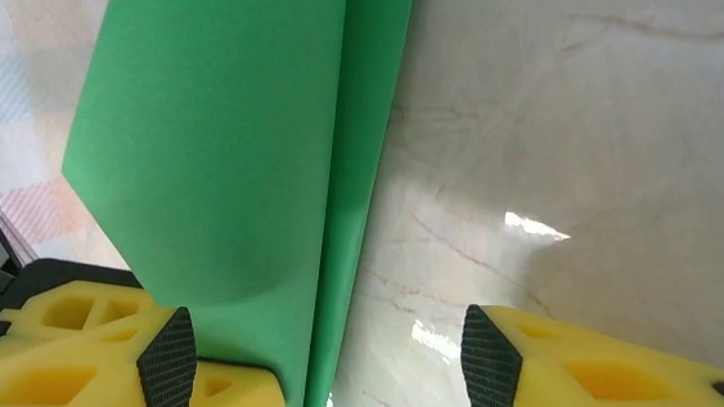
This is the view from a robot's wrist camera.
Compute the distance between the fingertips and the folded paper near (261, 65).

5.0 centimetres

